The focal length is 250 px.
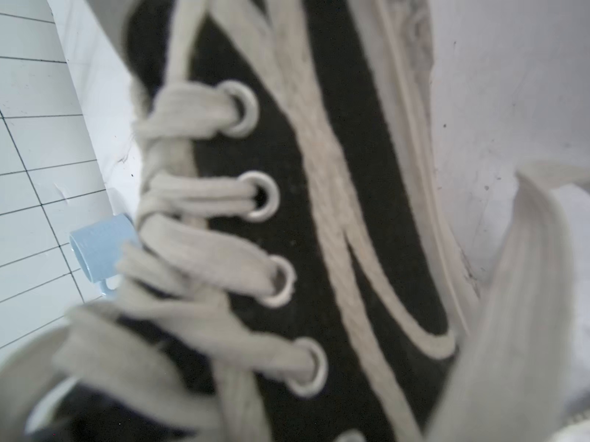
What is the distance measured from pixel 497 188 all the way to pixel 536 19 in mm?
61

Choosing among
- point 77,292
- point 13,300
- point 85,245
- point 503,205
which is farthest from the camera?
point 77,292

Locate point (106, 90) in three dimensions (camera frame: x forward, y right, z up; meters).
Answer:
(0.348, -0.258, 0.168)

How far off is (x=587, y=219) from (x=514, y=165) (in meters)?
0.033

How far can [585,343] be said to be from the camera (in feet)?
0.364

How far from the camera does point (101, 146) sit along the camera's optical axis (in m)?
0.441

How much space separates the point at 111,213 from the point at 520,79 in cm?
69.9

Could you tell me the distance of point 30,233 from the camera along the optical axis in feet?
1.583

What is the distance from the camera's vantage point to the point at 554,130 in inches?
3.81

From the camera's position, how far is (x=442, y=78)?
11.4cm

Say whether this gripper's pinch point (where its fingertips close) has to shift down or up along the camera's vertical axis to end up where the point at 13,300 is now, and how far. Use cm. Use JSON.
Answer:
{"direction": "down", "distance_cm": 8.9}

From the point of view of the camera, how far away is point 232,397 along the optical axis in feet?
0.186

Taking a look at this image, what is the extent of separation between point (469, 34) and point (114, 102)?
0.411m

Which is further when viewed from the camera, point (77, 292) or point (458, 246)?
point (77, 292)

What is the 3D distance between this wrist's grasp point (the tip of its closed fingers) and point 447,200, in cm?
10.4

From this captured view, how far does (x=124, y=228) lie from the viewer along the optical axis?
1.527ft

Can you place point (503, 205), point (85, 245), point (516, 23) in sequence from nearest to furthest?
point (516, 23), point (503, 205), point (85, 245)

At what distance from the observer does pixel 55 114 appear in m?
0.475

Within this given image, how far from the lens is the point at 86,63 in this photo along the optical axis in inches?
14.28

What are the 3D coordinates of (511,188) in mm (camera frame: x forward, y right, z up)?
(110, 99, 14)

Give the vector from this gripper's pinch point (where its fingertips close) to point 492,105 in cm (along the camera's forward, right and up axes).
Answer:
(1.1, 8.4, 9.8)

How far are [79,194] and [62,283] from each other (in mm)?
179

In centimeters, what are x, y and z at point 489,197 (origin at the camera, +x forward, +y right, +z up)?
(11.7, 9.4, 1.1)

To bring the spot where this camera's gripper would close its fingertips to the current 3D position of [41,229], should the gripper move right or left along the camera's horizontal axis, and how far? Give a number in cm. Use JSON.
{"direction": "left", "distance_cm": 49.6}

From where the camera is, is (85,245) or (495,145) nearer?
(495,145)

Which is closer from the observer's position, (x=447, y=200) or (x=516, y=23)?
(x=516, y=23)

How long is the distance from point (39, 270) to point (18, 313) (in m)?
0.080
